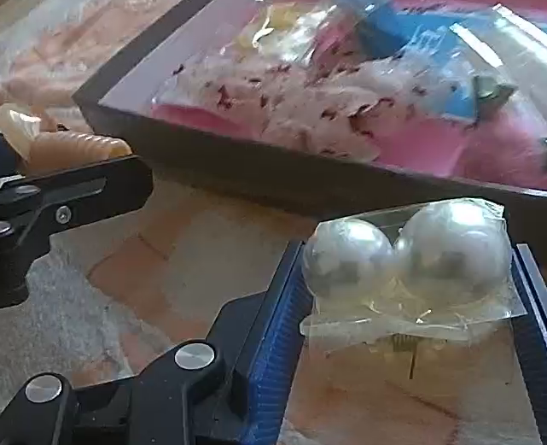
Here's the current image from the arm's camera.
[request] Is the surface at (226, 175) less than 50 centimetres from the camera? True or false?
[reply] true
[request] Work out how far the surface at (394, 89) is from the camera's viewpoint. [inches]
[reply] 7.7
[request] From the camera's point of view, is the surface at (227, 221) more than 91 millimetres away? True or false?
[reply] true
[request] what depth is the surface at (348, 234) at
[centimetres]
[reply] 10.5
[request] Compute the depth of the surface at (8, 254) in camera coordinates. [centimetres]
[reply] 11.5
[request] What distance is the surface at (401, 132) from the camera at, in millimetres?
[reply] 201
